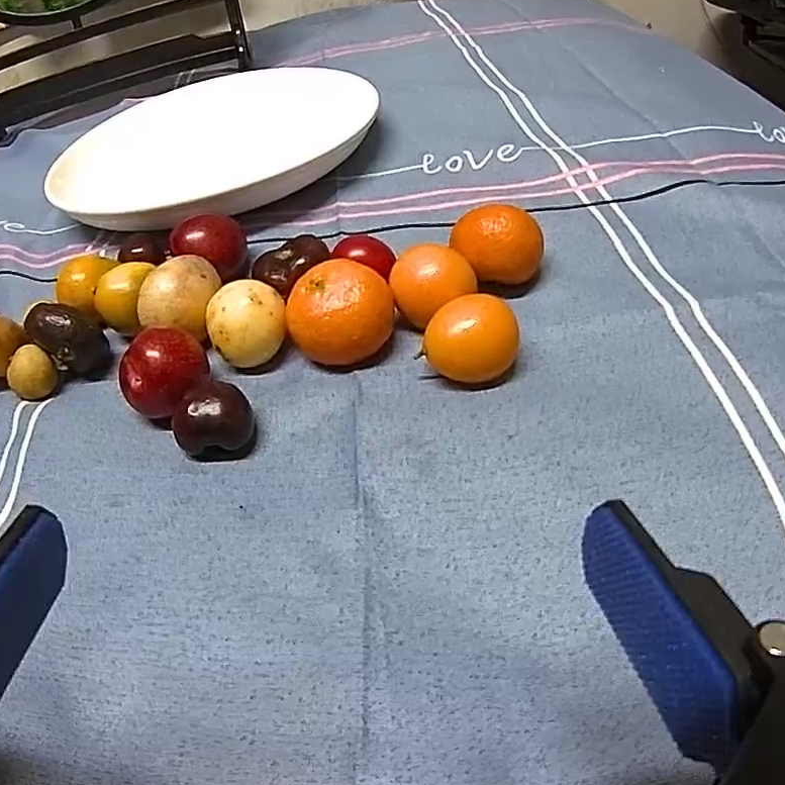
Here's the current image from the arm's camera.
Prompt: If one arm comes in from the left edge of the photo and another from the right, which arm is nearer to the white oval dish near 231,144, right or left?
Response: left

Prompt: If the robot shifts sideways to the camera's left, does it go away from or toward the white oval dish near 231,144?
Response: toward

